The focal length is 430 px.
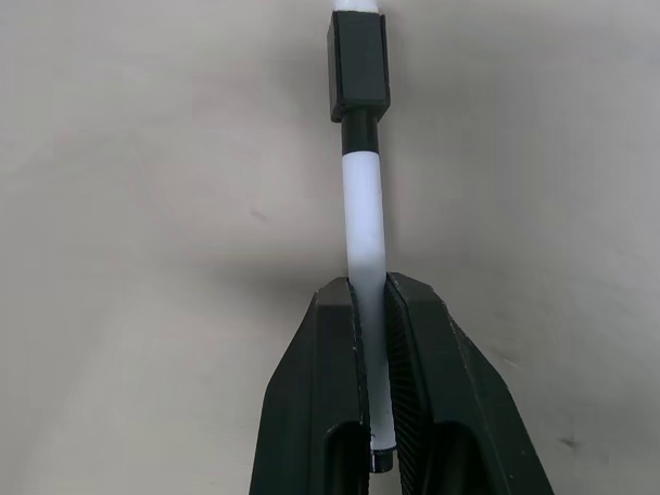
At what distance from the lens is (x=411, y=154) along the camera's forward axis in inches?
4.72

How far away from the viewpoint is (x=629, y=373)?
0.109 m

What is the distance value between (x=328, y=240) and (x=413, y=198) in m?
0.026

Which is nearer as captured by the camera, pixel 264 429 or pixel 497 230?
pixel 264 429

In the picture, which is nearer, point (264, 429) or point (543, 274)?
point (264, 429)

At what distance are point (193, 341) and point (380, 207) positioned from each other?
60 millimetres

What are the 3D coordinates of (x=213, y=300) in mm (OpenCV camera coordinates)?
(-31, 14, 114)

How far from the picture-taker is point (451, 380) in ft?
0.205

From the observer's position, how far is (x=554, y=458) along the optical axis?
105 millimetres

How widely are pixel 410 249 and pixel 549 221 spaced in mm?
40

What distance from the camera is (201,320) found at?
11.4cm

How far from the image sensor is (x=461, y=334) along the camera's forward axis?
73 millimetres

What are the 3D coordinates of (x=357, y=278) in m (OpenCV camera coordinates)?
(0.006, 0.007, 0.096)

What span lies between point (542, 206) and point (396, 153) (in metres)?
0.043

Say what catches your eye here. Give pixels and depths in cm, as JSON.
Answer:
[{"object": "dark-ended marker", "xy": [362, 219], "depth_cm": 9.7}]

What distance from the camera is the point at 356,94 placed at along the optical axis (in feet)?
0.320

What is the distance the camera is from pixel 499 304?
0.371 ft
